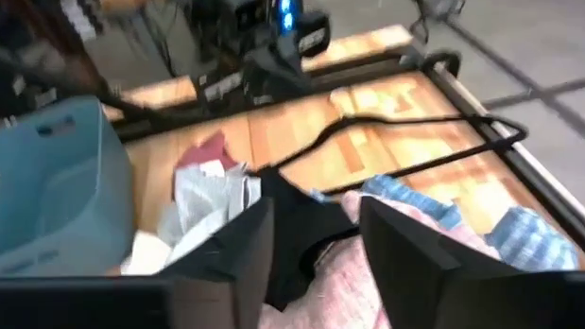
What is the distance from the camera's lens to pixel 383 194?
15.88 inches

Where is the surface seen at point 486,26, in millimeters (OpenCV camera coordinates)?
(1399, -993, 2187)

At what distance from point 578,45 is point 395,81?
7.033 feet

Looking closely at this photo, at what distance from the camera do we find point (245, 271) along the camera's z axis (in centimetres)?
6.4

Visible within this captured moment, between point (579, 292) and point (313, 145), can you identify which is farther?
point (313, 145)

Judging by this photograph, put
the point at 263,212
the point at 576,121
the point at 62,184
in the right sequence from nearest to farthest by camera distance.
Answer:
1. the point at 263,212
2. the point at 62,184
3. the point at 576,121

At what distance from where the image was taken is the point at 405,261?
76 mm

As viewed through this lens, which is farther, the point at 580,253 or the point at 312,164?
the point at 312,164

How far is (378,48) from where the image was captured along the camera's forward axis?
672 millimetres

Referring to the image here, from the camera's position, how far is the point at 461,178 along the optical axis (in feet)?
1.39

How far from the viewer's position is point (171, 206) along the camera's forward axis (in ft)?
1.38

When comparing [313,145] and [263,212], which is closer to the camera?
[263,212]

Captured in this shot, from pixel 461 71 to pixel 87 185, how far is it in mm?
2066

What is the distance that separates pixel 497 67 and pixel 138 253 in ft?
7.24

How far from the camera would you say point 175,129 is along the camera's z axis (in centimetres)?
59.8

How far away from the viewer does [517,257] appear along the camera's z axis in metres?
0.32

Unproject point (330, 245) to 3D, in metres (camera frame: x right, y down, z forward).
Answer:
(0.034, 0.072, 0.276)

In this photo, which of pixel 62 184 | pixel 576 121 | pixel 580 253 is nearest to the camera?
pixel 580 253

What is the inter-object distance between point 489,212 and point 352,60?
0.39 meters

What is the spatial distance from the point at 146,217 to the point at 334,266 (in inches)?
13.00

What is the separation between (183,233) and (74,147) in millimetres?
338

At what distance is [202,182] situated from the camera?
353mm

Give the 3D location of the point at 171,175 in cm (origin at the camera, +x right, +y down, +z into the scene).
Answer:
(-20.5, 1.8, 52.1)
